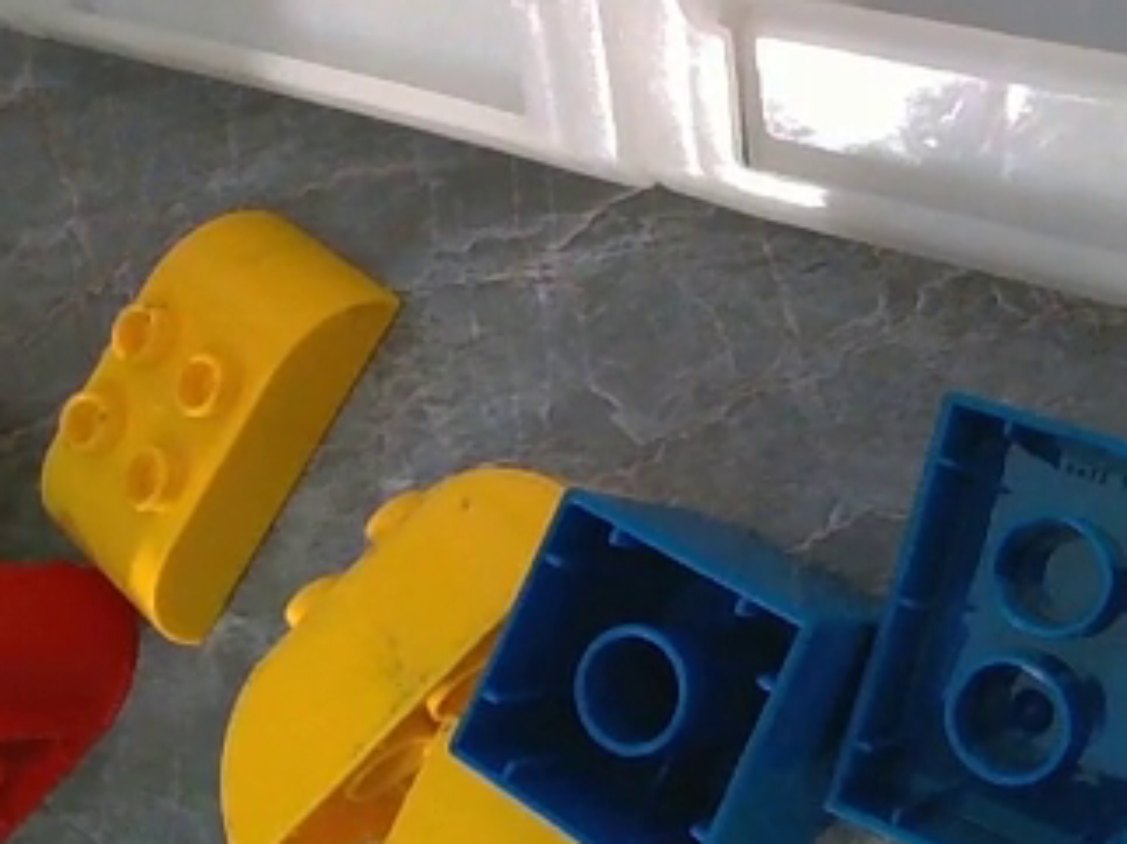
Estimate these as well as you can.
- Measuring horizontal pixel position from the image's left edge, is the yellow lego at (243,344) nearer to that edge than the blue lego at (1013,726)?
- Yes
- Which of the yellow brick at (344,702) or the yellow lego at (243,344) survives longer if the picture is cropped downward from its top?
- The yellow brick
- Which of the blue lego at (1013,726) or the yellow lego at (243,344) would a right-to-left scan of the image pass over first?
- The blue lego
